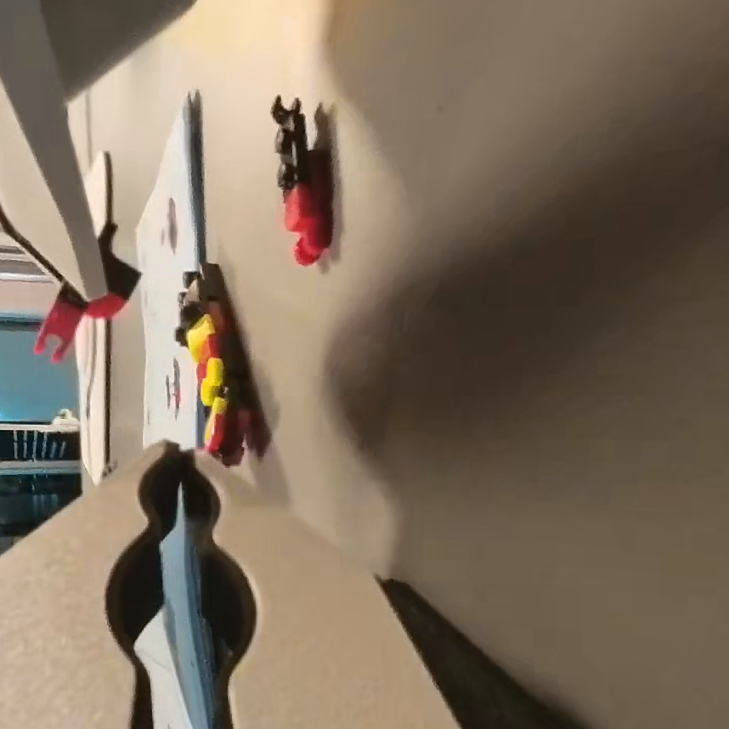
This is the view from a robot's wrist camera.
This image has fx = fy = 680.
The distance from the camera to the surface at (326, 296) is 15.5 cm.
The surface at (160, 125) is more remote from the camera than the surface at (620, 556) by 23.0 cm.
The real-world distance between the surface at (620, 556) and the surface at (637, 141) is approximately 4.4 cm.
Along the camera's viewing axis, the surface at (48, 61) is 13.3 cm out.
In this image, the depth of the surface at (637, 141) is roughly 9.0 cm.
